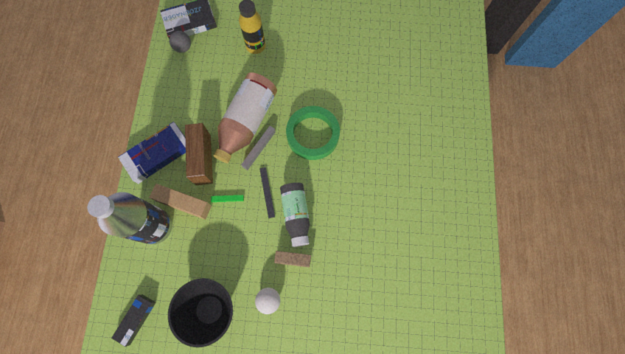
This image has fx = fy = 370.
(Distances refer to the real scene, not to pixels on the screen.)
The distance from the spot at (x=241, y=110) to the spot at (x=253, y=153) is 3 in.
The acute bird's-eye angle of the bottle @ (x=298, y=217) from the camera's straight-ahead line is 10°.
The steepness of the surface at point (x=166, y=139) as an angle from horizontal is 0°.
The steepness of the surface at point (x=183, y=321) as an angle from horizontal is 64°.
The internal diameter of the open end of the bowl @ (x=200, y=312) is 4 in.
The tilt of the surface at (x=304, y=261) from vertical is 89°.
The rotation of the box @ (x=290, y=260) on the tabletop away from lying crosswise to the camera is 7°.
